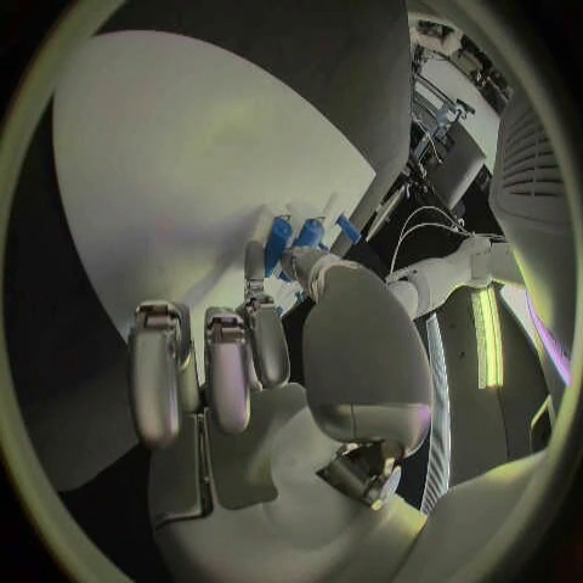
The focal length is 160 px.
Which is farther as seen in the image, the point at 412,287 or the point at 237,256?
the point at 412,287

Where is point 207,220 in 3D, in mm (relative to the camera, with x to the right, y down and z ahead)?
(-46, -33, 85)

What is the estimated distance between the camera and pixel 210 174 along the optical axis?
0.224 ft

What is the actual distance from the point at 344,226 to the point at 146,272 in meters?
0.249

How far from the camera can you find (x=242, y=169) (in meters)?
0.080

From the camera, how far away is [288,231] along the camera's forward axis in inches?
4.55

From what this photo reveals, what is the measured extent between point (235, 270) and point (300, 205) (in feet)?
0.249

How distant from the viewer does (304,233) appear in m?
0.140

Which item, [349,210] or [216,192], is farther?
[349,210]

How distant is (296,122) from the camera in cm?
8.1

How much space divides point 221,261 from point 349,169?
6.74 inches

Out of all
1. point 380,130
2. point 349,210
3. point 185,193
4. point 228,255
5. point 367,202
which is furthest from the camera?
point 367,202

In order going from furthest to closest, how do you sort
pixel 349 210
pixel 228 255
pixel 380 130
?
1. pixel 349 210
2. pixel 380 130
3. pixel 228 255

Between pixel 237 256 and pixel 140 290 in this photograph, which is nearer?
pixel 140 290

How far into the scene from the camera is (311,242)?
144 millimetres

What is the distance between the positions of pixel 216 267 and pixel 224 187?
2.11 inches

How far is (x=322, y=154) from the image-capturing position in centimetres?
12.0

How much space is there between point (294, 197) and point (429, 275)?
15.65 inches

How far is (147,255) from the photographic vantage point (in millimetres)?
65

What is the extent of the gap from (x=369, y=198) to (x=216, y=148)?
16.52 inches

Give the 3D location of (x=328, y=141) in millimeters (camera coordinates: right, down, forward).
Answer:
(35, -101, 113)

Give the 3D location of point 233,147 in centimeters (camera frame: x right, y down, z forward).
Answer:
(-2.7, -5.8, 6.7)

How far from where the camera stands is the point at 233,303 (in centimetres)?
17.7
